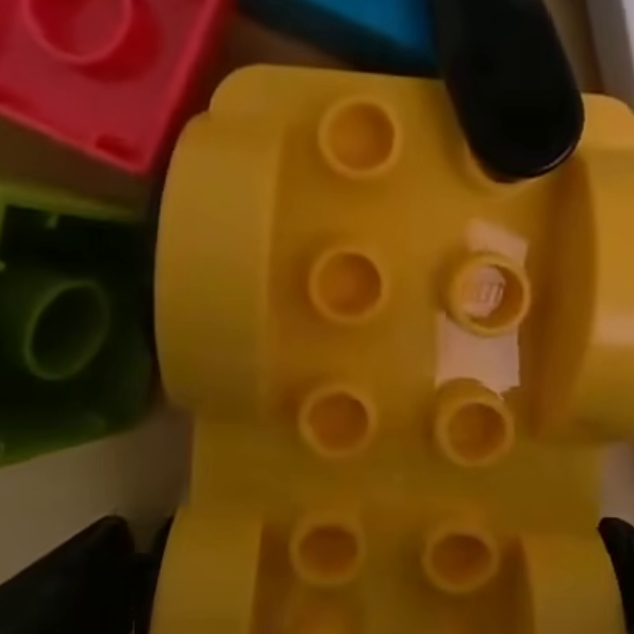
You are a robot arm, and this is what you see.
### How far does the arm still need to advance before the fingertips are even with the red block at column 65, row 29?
0.019 metres along the approach axis.

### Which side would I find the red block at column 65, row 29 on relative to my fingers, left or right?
Left, as far as I can tell.

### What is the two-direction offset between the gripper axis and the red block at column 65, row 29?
Go 0.038 metres to the left and 0.071 metres up.

